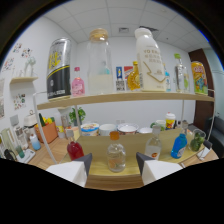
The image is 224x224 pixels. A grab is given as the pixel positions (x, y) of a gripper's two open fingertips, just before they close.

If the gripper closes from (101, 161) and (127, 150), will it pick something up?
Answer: Yes

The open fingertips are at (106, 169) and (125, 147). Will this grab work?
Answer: Yes

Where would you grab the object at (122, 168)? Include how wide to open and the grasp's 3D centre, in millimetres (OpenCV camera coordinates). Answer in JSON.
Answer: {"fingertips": [[102, 155], [130, 156]], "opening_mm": 59, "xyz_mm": [9, 91, 165]}

